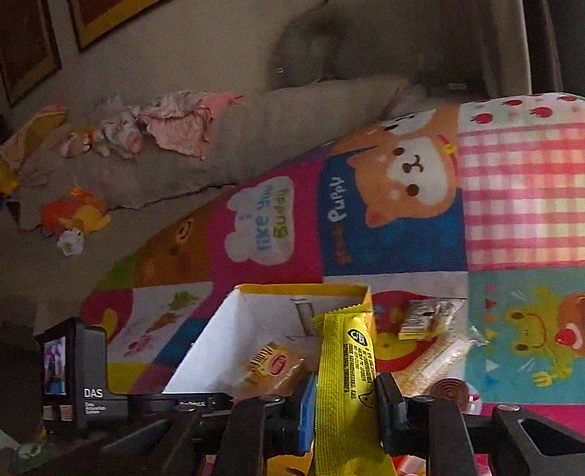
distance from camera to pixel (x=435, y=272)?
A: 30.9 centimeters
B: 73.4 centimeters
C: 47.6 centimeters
C

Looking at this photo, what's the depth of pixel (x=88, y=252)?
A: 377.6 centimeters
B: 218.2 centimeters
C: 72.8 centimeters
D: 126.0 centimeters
D

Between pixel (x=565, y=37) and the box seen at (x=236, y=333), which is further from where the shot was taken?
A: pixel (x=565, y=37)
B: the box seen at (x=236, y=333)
A

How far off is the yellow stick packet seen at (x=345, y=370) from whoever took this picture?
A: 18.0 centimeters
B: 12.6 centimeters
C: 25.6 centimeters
B

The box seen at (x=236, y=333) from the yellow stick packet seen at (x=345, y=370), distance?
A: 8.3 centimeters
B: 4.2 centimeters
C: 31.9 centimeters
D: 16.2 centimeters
C

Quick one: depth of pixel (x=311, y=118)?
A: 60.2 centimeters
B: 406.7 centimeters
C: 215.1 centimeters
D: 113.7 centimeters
D

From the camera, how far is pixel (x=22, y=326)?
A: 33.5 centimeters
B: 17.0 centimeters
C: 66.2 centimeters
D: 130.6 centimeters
D

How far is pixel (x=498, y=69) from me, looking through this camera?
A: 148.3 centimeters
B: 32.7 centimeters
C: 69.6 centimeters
C

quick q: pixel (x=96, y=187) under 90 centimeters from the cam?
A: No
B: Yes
A

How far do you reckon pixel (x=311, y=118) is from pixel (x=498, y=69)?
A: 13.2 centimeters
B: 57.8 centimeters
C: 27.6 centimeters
B

